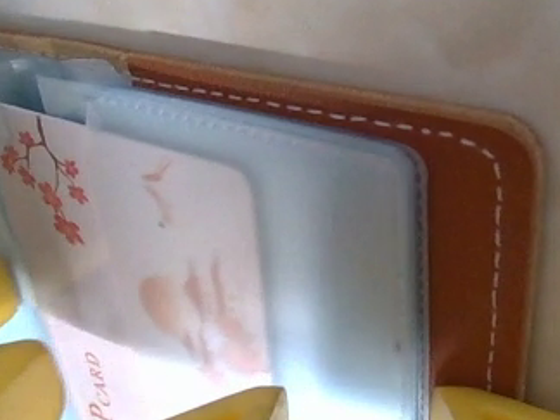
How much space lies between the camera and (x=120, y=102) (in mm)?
96

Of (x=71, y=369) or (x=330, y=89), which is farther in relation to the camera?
(x=71, y=369)

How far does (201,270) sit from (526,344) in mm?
47

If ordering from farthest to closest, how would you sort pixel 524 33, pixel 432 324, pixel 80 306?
pixel 80 306
pixel 432 324
pixel 524 33

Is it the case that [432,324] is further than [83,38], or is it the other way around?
[83,38]

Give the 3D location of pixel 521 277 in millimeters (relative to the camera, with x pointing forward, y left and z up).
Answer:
(76, -28, -8)

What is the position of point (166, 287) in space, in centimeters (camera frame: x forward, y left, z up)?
(11.0, 1.7, -1.2)

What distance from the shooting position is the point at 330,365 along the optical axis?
9.7cm

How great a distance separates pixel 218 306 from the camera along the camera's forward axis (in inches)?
4.13

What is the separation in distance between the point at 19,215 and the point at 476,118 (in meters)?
0.09

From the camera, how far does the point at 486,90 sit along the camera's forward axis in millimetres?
70

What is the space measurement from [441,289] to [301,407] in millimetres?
36

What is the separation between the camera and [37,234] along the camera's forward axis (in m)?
0.12

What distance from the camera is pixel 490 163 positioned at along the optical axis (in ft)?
0.23

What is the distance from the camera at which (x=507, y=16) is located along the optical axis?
64mm

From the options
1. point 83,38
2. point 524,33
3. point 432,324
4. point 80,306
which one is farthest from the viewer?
point 80,306

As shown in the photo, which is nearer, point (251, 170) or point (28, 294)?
point (251, 170)

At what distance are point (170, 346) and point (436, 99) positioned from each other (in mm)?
66

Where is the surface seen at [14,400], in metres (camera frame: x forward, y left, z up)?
(0.106, 0.038, -0.027)

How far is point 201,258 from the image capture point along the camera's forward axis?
10.2 cm

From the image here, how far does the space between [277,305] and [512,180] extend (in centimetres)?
4.0

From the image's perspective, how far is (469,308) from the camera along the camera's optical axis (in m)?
0.08
